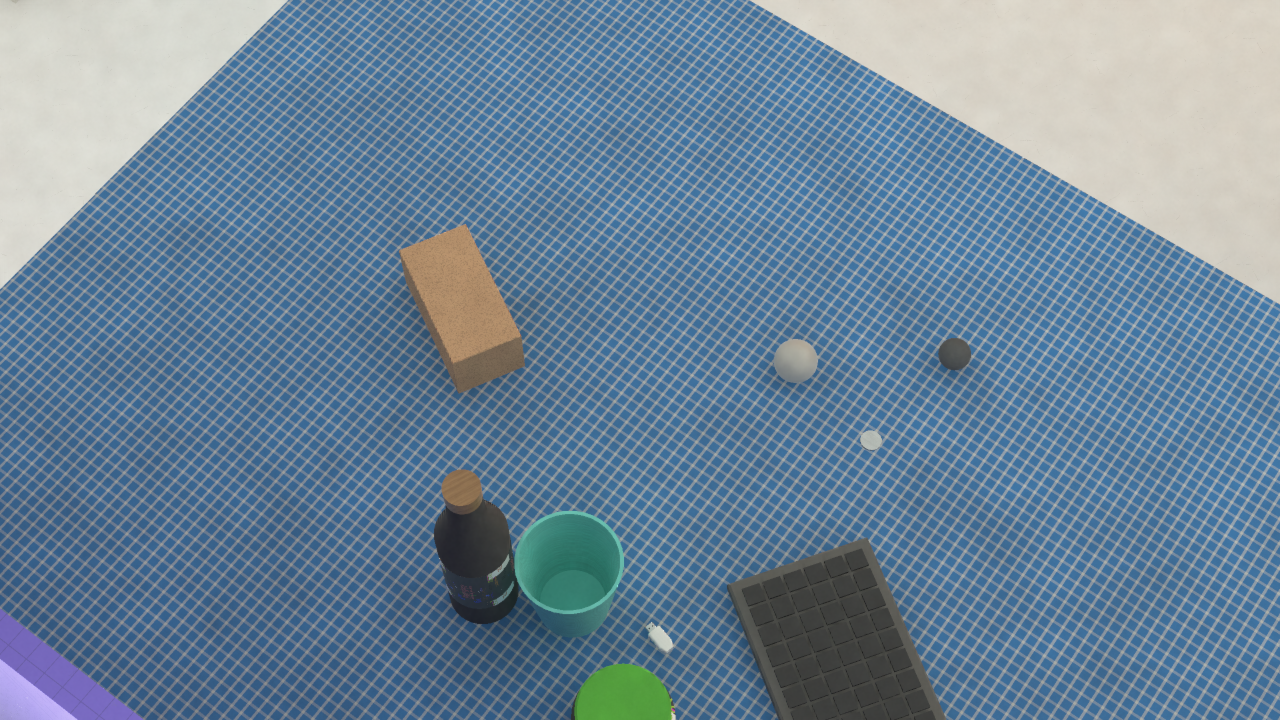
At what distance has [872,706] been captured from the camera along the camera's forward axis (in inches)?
62.06

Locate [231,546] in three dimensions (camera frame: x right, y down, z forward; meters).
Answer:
(-0.357, 0.163, 1.655)

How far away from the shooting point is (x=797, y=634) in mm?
1601

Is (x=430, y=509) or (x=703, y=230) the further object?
(x=703, y=230)

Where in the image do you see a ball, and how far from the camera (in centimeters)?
(795, 361), 169.4 centimeters

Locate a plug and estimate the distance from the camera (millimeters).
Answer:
(659, 638), 1609 millimeters

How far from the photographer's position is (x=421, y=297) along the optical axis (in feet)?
5.567

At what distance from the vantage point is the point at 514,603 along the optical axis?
5.337 feet

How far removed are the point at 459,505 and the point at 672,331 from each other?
0.390m

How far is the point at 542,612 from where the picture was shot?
60.95 inches

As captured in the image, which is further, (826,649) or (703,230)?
(703,230)

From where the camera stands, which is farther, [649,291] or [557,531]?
[649,291]

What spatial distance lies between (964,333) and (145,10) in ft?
5.379

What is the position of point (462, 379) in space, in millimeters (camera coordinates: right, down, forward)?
(-159, 18, 1700)

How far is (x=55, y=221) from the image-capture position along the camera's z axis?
8.945 feet

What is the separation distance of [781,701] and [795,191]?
0.508 m

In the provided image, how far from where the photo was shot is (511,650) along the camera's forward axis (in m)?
1.613

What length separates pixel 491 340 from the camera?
5.501 ft

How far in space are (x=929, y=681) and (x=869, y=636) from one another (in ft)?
0.204
